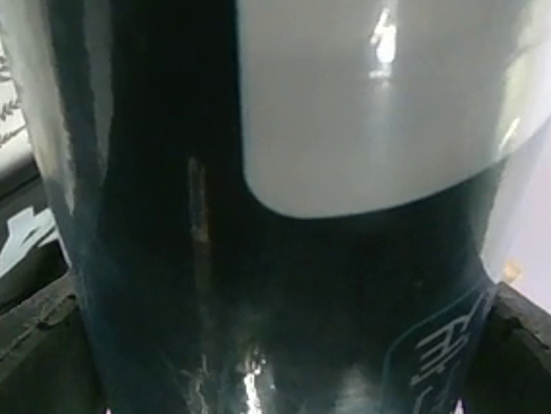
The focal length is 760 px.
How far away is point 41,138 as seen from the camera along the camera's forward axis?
84 mm

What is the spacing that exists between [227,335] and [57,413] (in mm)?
35

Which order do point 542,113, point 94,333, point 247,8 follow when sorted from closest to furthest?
point 247,8
point 542,113
point 94,333

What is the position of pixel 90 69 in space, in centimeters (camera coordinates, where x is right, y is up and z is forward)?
(-1.7, 1.3, 6.9)

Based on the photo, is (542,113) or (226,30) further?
(542,113)

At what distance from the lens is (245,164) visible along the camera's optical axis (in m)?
0.071

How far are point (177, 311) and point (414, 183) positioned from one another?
0.031 metres

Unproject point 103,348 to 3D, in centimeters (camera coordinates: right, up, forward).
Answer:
(-2.4, -1.9, 10.6)

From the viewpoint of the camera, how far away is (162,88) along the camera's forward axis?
67mm

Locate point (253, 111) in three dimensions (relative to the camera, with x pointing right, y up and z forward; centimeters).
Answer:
(-0.2, 0.8, 6.7)

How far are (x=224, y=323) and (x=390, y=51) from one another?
0.125 ft

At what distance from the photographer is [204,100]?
2.62 inches

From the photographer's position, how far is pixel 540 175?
33.51 inches

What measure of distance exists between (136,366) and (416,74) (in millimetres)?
57

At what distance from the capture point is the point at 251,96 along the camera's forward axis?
66 mm

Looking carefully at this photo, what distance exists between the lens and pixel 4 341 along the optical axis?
0.322 ft

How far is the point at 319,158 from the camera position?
0.232 ft

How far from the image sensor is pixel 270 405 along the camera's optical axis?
96 millimetres

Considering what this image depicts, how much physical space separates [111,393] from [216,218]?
2.01 inches

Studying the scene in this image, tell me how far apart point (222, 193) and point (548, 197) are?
0.856m

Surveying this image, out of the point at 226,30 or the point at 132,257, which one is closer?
the point at 226,30

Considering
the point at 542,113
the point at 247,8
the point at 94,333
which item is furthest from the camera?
the point at 94,333
